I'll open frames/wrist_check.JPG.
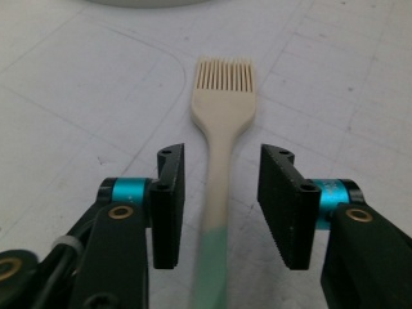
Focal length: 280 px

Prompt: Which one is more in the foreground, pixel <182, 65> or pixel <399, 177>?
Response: Pixel <399, 177> is closer.

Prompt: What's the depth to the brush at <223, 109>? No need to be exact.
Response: 139 mm or so.

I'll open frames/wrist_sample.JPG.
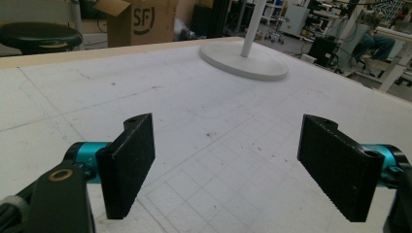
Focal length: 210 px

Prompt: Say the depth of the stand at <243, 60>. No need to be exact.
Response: The depth is 467 mm.

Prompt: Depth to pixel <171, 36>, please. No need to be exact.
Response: It's roughly 2048 mm from the lens.

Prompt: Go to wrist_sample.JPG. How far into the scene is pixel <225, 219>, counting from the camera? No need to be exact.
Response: Somewhere near 156 mm.

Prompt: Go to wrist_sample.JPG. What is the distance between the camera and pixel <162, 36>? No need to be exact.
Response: Roughly 1943 mm.

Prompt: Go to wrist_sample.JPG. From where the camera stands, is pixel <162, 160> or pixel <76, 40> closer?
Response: Pixel <162, 160> is closer.

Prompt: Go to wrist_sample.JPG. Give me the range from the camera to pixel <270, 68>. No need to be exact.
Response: The depth is 464 mm.

